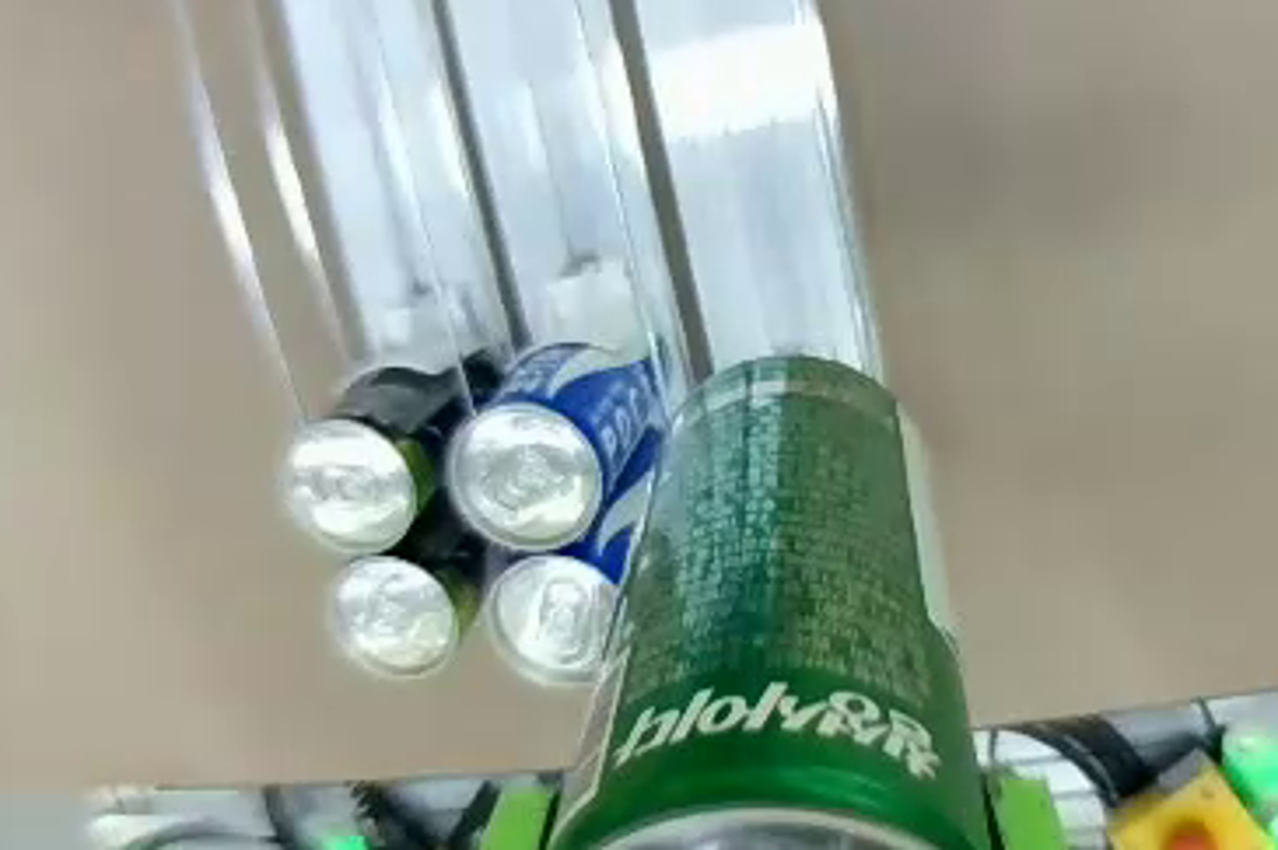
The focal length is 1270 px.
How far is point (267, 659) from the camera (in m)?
0.61
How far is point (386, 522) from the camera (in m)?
0.43
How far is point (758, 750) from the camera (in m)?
0.12
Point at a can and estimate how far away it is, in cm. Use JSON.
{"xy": [568, 418], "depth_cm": 40.0}
